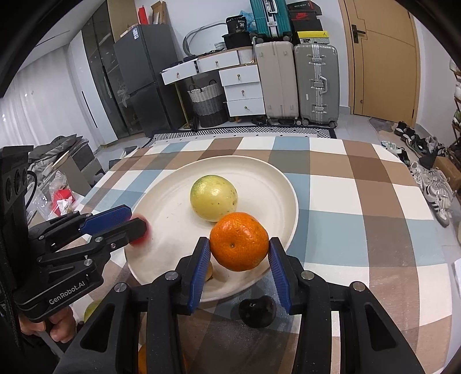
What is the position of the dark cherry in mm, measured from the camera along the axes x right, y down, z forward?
13, 79, 102

